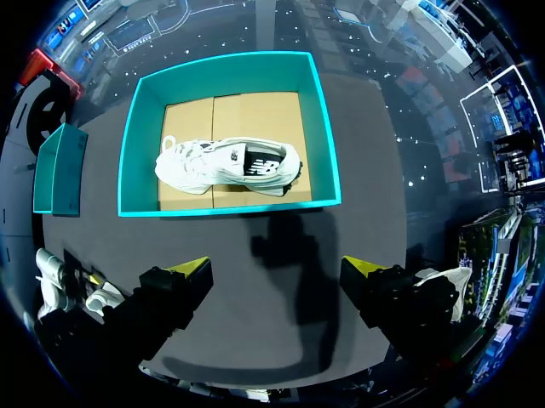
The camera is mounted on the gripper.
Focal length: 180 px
[request] How far would I have to move to get from the surface at (279, 194) to the surface at (328, 133) in a straight line?
[reply] Looks like 16.0 cm.
[request] Estimate the camera's range to the surface at (328, 133).
[reply] That's 25.7 cm.
[request] Depth of the surface at (360, 68) from the viewer?
[reply] Around 43.9 cm.
[request] Between the surface at (320, 70) and the surface at (279, 194), which is further from where the shot was taken?
[reply] The surface at (320, 70) lies farther out.
[request] How far from the camera would you say the surface at (382, 120) is?
[reply] Roughly 42.2 cm from the viewpoint.
[request] what's the real distance the surface at (340, 133) to the surface at (358, 212)
[reply] Estimated: 19.9 cm.
[request] How far apart, point to point, are the surface at (320, 70) and the surface at (382, 120)?
[reply] approx 23.2 cm
